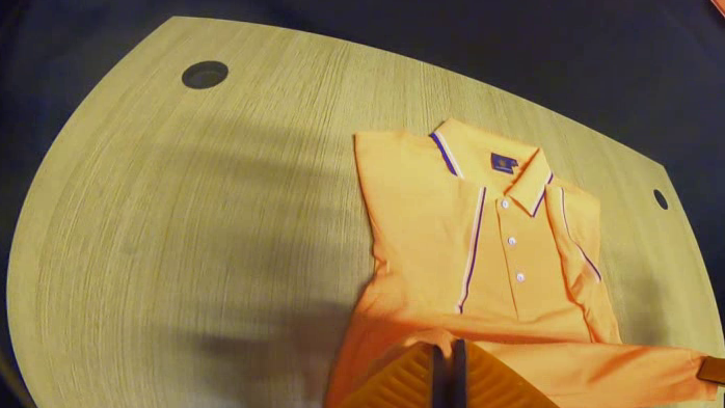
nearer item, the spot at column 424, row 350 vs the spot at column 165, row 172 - the spot at column 424, row 350
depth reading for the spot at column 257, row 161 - 0.302 m
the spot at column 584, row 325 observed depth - 0.279 m
